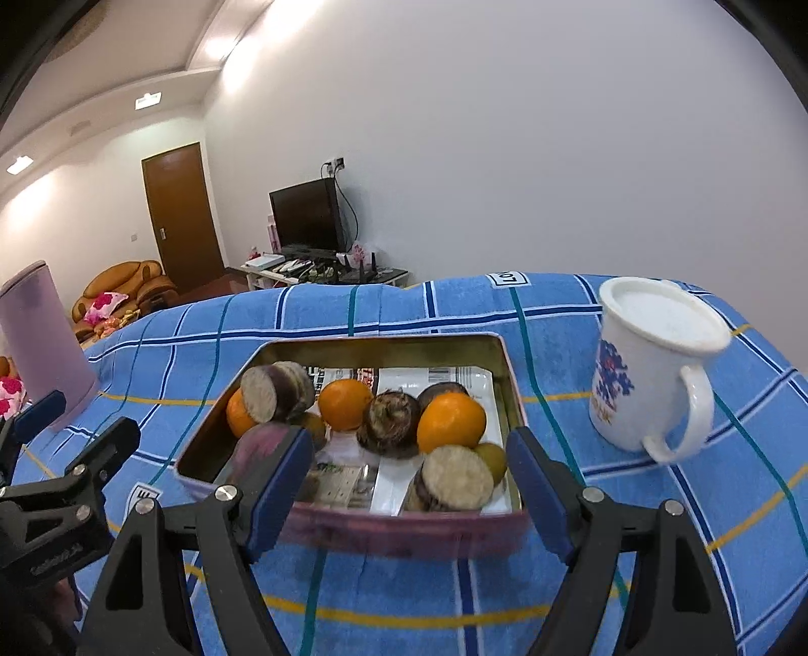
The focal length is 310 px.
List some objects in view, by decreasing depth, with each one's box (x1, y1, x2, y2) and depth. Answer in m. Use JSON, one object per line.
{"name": "brown wooden door", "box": [142, 143, 225, 294], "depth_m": 2.972}
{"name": "black monitor", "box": [270, 178, 346, 252], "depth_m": 1.723}
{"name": "orange fruit", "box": [318, 379, 373, 431], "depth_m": 0.208}
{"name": "green fruit", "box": [294, 412, 327, 452], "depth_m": 0.199}
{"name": "orange fruit", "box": [226, 389, 257, 439], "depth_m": 0.185}
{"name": "orange fruit", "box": [417, 392, 486, 453], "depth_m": 0.165}
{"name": "green fruit", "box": [474, 443, 508, 486], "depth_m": 0.165}
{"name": "white enamel mug", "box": [589, 278, 731, 463], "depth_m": 0.123}

